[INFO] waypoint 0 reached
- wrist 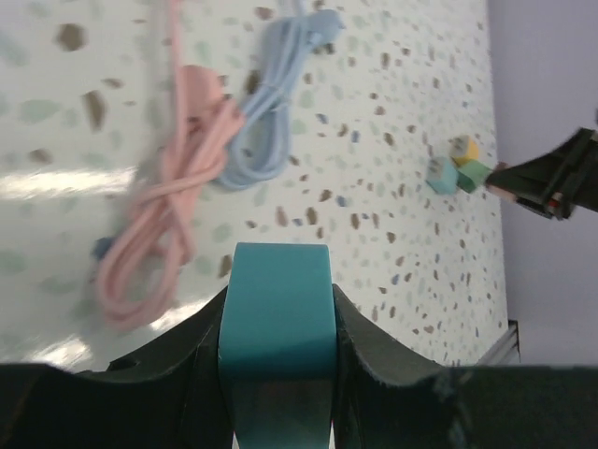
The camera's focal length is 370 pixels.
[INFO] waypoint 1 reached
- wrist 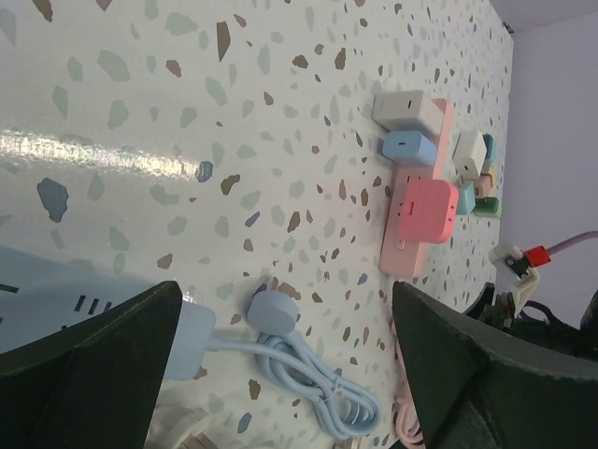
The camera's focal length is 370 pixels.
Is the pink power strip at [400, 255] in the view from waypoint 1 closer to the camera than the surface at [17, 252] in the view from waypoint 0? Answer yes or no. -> no
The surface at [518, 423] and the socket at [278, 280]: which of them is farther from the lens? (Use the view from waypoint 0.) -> the socket at [278, 280]
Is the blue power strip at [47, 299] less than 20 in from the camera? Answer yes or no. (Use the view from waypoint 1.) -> yes
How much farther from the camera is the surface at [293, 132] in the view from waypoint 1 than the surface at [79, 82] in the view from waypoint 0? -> 2.9 in
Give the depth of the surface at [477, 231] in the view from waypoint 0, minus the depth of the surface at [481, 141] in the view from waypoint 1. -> 3.7 in
